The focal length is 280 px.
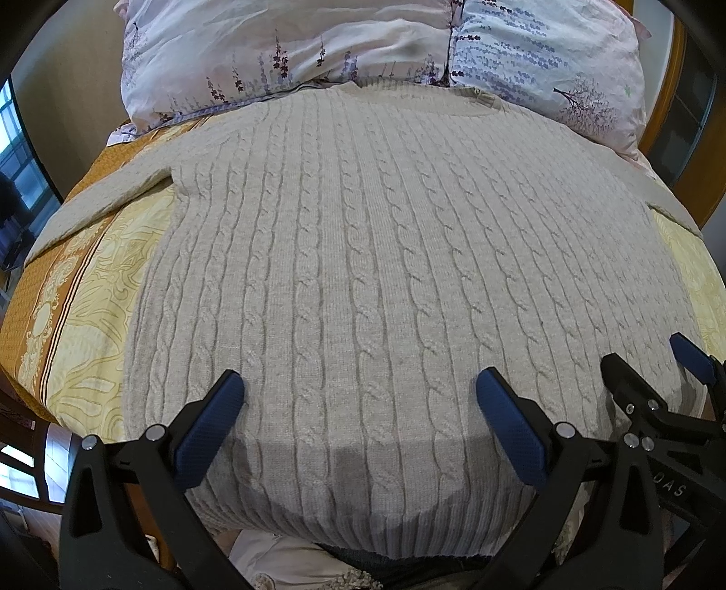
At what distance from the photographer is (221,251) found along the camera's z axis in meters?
0.141

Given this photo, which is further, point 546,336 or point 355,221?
point 355,221

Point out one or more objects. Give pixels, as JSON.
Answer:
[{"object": "beige cable-knit sweater", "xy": [363, 272]}]

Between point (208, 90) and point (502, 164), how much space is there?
38.8 centimetres

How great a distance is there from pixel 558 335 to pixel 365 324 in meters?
0.098

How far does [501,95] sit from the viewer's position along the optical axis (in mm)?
281

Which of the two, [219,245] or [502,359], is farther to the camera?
[219,245]

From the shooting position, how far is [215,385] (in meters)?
0.087

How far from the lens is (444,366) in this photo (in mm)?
108

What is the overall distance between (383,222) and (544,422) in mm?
126

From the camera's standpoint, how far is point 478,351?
111 millimetres

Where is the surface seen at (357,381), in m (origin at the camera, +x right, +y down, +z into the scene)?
(-0.002, 0.033, 0.105)

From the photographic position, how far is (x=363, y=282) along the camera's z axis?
0.130 m

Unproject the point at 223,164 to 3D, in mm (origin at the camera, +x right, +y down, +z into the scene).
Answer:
(-113, -109, 189)

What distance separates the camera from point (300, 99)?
0.886ft

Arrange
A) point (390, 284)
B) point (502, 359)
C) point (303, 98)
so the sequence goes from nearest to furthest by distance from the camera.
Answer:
1. point (502, 359)
2. point (390, 284)
3. point (303, 98)

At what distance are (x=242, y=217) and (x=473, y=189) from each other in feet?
0.512

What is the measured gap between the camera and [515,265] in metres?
0.137
